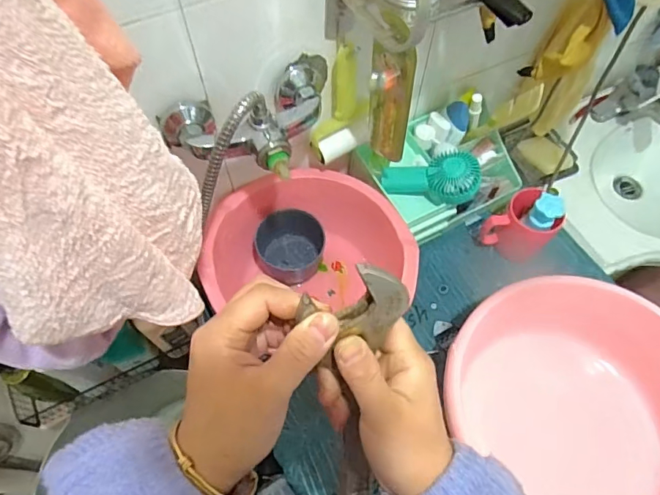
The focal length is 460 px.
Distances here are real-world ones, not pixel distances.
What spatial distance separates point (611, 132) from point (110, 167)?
3.224 feet

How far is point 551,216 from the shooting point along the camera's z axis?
2.144ft

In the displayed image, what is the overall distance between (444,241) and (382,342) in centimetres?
51.6

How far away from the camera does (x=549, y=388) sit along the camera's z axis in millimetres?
657

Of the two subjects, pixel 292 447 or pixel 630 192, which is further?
pixel 630 192

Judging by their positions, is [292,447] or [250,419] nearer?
[250,419]

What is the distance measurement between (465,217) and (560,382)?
0.297m

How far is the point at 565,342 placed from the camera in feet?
2.205

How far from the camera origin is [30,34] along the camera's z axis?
0.212 metres

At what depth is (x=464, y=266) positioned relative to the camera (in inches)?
29.59

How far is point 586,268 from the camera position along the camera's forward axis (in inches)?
29.42

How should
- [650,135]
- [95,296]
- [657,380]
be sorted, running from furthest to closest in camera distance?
[650,135], [657,380], [95,296]

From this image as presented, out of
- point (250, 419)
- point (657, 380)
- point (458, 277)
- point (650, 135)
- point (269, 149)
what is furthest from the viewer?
point (650, 135)

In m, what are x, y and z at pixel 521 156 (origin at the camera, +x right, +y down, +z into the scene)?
(0.360, -0.172, 0.868)

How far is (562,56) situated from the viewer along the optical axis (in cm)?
50.0

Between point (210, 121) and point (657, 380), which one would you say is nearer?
point (210, 121)

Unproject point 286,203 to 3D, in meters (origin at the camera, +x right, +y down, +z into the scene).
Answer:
(-0.067, -0.066, 0.701)

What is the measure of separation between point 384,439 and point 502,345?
0.488 metres

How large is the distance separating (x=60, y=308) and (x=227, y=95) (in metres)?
0.320

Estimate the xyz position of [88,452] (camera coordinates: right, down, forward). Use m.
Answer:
(-0.133, 0.112, 0.253)

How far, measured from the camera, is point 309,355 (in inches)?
9.67

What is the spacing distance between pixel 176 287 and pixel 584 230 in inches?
33.83

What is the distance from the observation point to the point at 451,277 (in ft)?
2.441
